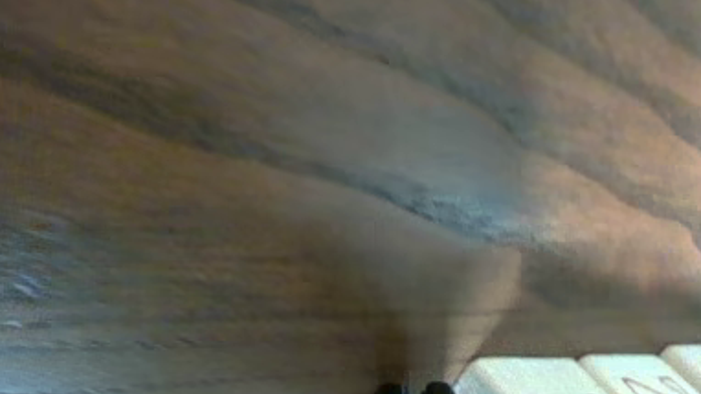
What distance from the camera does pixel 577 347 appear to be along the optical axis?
0.11 metres

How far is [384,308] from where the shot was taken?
0.08 metres

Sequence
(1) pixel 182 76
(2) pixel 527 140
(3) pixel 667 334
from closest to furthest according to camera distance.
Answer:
(1) pixel 182 76 < (2) pixel 527 140 < (3) pixel 667 334

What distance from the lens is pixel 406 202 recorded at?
76 mm

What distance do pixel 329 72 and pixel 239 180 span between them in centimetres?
1.5

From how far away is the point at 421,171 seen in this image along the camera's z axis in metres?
0.07

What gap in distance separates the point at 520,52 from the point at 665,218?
5.4 centimetres

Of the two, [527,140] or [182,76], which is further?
[527,140]

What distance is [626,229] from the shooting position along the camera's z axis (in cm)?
10.0

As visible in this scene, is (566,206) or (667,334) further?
(667,334)

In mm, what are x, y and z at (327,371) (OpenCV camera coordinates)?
(-3, 25, 86)

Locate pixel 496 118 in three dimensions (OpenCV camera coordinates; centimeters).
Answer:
(1.9, -1.0, 7.5)

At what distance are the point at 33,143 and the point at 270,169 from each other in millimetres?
22

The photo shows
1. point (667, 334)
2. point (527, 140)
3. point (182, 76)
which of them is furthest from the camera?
point (667, 334)

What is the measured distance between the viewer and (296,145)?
65 millimetres

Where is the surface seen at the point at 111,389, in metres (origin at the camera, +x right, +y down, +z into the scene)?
(-0.028, 0.023, 0.072)

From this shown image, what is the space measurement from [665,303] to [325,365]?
0.257ft

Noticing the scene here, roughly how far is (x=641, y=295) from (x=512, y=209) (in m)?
0.05

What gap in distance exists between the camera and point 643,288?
0.11m

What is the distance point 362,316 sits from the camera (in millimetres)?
83

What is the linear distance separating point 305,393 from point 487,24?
0.184 feet

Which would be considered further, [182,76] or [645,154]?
[645,154]

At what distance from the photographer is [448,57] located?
67 millimetres
